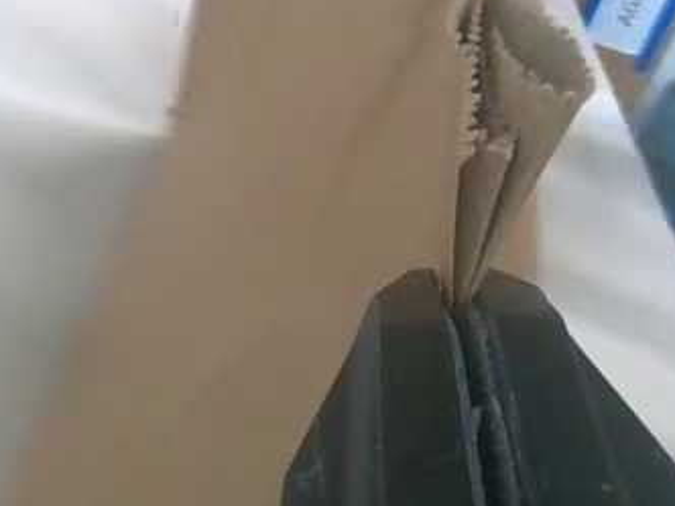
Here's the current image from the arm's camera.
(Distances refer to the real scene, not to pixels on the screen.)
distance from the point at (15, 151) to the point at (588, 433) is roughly 23.8 cm
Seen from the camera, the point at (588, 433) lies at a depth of 6.4 cm.
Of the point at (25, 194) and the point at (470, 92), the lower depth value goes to the point at (470, 92).
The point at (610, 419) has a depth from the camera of 6.7 cm.
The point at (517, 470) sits 6.1 cm from the camera.
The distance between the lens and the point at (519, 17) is 8.4 cm.
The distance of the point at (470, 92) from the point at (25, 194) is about 19.6 cm.
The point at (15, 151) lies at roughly 26.2 cm from the camera.
